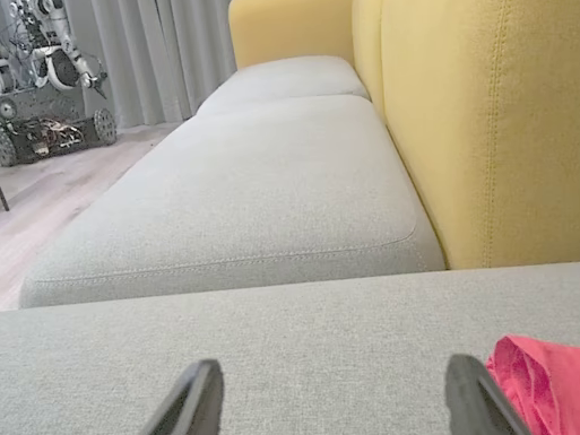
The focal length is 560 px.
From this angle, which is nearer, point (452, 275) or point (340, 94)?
point (452, 275)

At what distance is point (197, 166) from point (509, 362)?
78.2 centimetres

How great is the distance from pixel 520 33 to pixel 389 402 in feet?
1.319

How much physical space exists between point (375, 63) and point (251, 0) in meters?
1.476

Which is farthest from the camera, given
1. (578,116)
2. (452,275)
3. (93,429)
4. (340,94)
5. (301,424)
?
(340,94)

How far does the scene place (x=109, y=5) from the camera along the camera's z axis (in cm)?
383.2

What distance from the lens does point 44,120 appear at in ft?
11.315

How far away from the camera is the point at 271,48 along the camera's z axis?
3.041 m

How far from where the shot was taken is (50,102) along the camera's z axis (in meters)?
3.492

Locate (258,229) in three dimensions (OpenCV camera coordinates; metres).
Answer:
(-0.041, 0.017, 0.729)

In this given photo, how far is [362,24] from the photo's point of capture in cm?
214.2

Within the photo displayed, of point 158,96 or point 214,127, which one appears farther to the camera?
point 158,96

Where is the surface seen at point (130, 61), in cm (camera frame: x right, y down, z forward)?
(-102.8, -98.4, 393.6)

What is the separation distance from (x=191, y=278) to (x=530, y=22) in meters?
0.458

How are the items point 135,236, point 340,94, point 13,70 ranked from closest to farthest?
point 135,236
point 340,94
point 13,70

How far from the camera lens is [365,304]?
1.462ft

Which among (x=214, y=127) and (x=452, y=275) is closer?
(x=452, y=275)

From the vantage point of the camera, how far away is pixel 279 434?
30.4 cm

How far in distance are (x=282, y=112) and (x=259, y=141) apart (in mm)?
299

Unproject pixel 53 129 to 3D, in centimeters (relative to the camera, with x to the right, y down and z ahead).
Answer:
(-135.1, -48.6, 342.6)

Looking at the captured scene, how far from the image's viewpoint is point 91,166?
3052 mm

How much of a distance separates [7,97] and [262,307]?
3.403 metres

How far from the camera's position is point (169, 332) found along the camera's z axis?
1.462 feet
